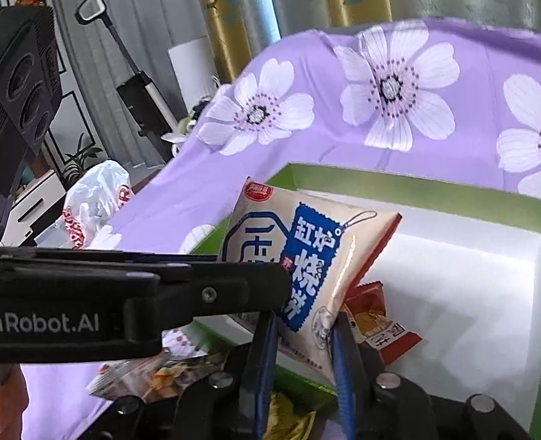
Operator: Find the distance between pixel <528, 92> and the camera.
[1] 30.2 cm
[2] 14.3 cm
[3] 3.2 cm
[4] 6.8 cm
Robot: [1] 30.2 cm
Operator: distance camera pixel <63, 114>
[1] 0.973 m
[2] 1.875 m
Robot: [2] 1.875 m
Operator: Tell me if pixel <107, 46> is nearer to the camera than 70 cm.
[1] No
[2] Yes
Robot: [1] No
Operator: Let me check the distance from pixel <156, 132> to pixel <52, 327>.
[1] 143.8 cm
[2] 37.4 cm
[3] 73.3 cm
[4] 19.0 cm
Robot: [1] 143.8 cm
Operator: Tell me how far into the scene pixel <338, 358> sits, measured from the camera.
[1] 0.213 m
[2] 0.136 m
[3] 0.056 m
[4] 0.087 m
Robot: [4] 0.087 m
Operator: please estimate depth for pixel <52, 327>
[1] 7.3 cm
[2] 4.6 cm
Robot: [2] 4.6 cm
